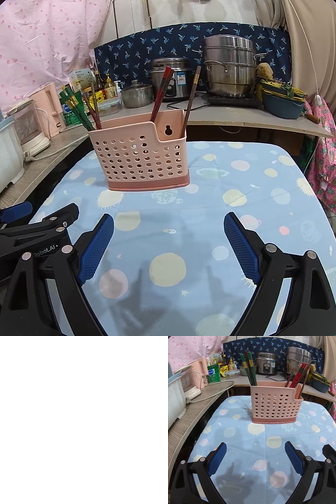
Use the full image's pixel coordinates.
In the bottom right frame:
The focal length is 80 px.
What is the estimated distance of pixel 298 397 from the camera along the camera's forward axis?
0.26 m

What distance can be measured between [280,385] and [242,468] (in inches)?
11.62

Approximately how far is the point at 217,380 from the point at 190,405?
385 millimetres

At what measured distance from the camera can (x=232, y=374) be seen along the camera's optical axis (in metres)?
0.65

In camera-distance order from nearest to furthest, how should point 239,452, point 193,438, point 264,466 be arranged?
point 264,466 < point 239,452 < point 193,438

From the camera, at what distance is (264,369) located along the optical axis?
0.69 m

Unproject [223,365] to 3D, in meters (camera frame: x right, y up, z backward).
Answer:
(-0.337, 0.623, -0.711)

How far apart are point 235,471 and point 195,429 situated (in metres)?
0.45

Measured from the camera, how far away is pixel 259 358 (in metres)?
0.64

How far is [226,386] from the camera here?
18.00 inches

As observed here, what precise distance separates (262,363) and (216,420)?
27.85 inches

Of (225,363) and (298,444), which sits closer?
(298,444)

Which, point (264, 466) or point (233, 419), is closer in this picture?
point (264, 466)

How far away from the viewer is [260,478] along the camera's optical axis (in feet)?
0.54

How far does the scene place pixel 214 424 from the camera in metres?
0.31

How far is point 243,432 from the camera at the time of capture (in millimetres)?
276

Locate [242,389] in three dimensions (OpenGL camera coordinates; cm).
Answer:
(-7.9, 25.4, -62.8)
